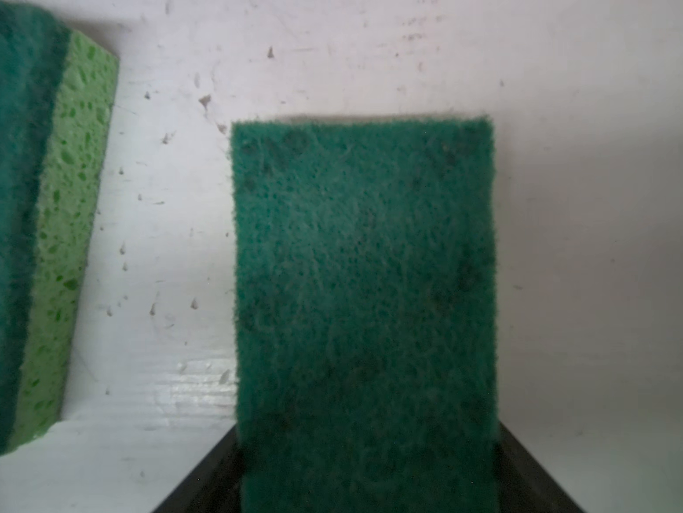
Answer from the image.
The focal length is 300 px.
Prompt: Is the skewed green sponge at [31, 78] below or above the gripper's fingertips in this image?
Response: The skewed green sponge at [31, 78] appears above the gripper's fingertips in the image.

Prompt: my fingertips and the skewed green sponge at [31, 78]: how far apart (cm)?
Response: The skewed green sponge at [31, 78] sits 12.7 cm from the gripper's fingertips.

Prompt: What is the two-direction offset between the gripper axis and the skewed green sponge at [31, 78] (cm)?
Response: To line the gripper up with the skewed green sponge at [31, 78] in its own frame, it should move 8.3 cm left and 9.2 cm up.

